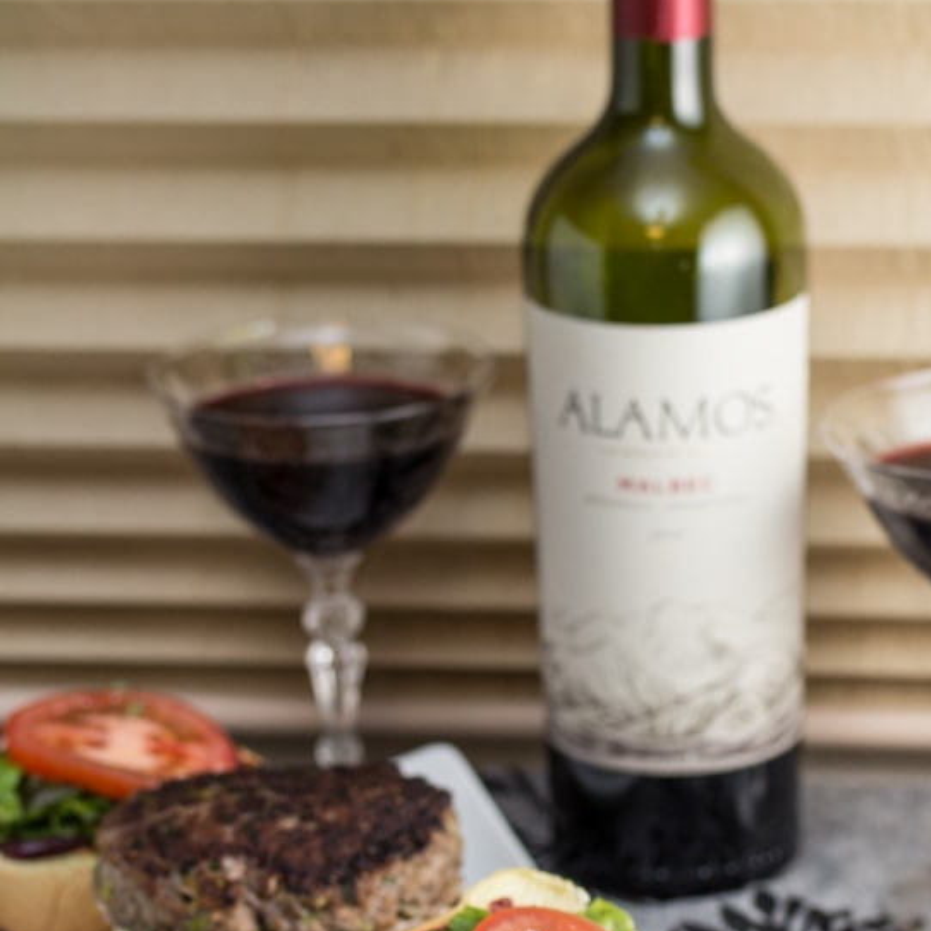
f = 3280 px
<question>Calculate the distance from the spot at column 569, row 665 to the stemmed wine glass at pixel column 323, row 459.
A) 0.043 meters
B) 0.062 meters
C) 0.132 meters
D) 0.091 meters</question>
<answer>D</answer>
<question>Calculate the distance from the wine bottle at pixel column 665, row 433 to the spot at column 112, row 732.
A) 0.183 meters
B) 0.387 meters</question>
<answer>A</answer>
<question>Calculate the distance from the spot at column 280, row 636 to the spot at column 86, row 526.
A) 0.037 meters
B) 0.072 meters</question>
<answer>B</answer>
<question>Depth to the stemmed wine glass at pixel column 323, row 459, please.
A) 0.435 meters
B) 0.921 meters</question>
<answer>B</answer>
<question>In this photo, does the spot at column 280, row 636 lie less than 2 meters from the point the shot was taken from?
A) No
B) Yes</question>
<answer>B</answer>
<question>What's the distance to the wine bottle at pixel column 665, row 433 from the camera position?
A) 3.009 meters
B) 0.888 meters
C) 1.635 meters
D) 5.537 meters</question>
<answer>B</answer>
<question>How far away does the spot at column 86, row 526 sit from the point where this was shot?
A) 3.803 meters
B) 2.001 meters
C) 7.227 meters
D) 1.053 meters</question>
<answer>D</answer>
